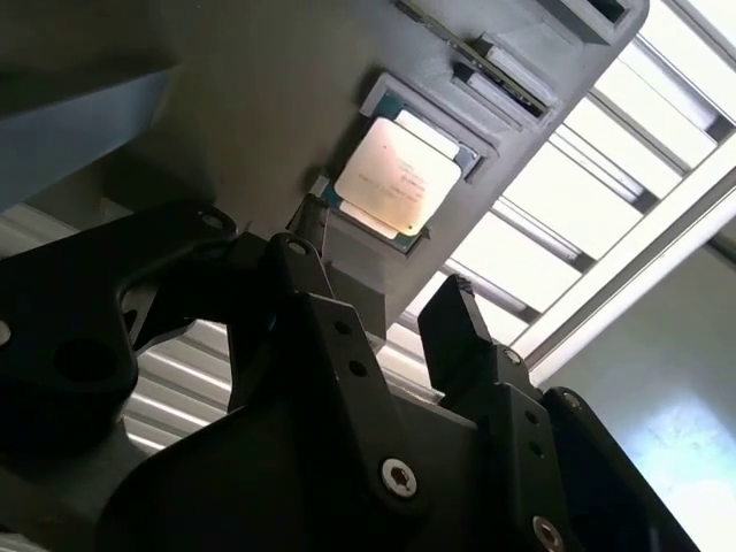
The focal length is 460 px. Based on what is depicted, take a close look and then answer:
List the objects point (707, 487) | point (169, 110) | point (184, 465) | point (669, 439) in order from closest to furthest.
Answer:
point (184, 465) < point (169, 110) < point (669, 439) < point (707, 487)

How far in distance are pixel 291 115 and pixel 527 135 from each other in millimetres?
99

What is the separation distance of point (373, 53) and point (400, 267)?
97mm

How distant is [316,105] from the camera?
186 mm

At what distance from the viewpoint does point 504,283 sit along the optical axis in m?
0.240

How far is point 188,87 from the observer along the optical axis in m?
0.182

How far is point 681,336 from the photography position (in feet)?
4.282

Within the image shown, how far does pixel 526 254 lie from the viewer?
9.08 inches

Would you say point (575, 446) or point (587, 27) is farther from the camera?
point (587, 27)

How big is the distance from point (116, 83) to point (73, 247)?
0.085m

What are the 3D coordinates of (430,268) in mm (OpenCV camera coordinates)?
(32, -3, 226)

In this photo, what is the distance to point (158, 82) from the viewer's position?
17.0cm

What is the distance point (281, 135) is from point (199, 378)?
0.162 meters

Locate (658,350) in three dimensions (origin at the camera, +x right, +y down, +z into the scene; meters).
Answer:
(0.861, 0.222, 1.332)

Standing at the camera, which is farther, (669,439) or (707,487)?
(707,487)

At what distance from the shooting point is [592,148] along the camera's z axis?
203 mm

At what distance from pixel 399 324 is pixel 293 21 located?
156 mm

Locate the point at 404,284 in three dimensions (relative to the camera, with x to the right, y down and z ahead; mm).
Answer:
(19, 5, 230)

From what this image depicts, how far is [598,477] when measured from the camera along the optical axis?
3.71 inches

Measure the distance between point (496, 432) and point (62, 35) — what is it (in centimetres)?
20.6

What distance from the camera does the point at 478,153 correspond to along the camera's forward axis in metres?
0.185

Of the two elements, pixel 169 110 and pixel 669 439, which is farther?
pixel 669 439

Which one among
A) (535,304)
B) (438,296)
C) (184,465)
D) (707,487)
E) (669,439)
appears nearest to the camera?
(184,465)
